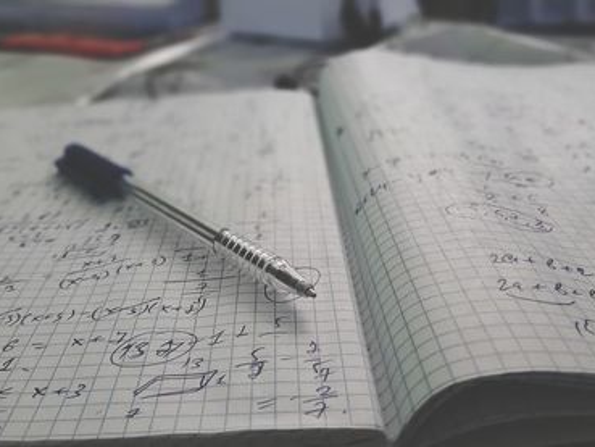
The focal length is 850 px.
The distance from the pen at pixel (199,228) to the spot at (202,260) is 0.016 m.
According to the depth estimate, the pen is 0.340 m from the camera.
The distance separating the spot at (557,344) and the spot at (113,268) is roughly 0.163 m.
